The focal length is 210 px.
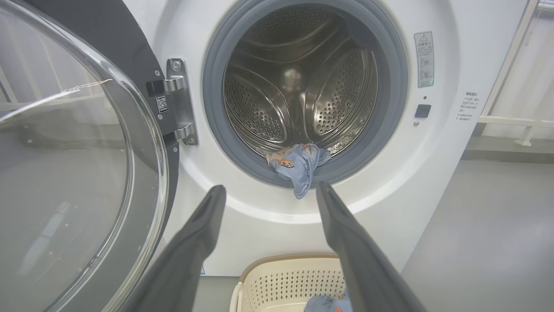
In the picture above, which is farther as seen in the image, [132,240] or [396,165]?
[396,165]

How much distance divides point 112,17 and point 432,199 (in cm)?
56.9

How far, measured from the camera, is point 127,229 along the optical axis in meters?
0.234

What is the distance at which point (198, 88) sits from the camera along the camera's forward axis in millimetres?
337

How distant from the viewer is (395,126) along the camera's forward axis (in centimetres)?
36.4

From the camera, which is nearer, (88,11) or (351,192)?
(88,11)

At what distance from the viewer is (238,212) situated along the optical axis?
43.5 cm

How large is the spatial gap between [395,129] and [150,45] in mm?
410

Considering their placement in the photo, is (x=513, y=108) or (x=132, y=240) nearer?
(x=132, y=240)

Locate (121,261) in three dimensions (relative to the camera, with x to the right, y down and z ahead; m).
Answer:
(-0.160, 0.098, 0.216)

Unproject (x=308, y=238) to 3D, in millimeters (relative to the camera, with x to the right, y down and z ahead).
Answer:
(71, 156, 470)

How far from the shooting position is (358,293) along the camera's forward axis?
0.204 feet

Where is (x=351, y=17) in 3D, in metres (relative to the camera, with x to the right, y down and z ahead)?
(0.105, -0.210, 0.292)

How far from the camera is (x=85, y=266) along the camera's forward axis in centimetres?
23.0

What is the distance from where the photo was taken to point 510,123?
4.203 ft

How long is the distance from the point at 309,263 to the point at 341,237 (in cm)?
45.1

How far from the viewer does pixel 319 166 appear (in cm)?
44.1

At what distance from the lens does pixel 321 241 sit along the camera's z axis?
473 millimetres

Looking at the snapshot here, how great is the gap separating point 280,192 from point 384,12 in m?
0.337

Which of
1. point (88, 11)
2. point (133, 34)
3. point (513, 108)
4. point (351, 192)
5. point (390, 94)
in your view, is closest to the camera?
point (88, 11)

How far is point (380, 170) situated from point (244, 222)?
0.292 meters

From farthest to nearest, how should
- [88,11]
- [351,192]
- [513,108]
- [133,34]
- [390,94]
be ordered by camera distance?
[513,108]
[351,192]
[390,94]
[133,34]
[88,11]

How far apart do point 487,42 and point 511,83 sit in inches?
57.34
